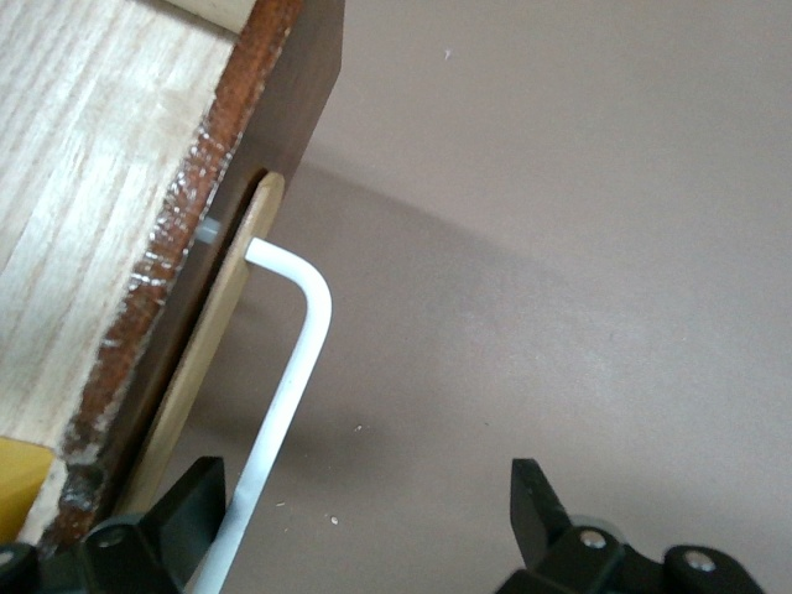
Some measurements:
The smooth yellow block is the target. How far do I shift sideways and vertically to align?
=> 111 millimetres to the left / 11 millimetres up.
How far does the camera sit from the smooth yellow block?
=> About 154 millimetres.
